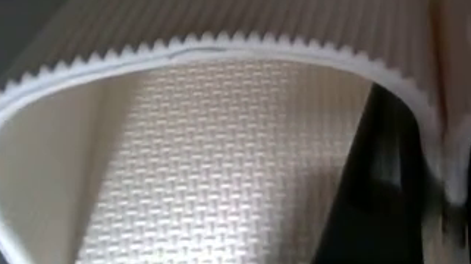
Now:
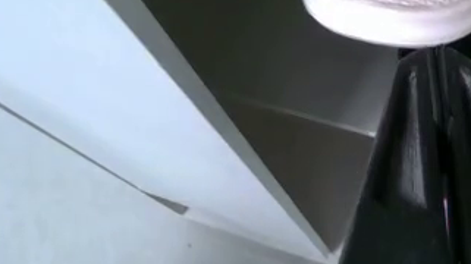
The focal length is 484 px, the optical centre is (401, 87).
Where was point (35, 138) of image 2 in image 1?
out of view
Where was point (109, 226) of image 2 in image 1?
out of view
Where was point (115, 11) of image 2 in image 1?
out of view
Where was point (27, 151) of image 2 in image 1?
out of view
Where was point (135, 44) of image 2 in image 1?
out of view
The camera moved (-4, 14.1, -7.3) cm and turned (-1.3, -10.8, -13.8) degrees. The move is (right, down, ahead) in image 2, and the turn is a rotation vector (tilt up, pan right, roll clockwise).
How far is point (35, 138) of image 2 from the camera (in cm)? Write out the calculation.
Same point in image 1: out of view, so can't triangulate
Depth by eye ≈ 86.0 cm
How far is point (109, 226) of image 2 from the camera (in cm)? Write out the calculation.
Same point in image 1: out of view, so can't triangulate
Depth by eye ≈ 78.5 cm
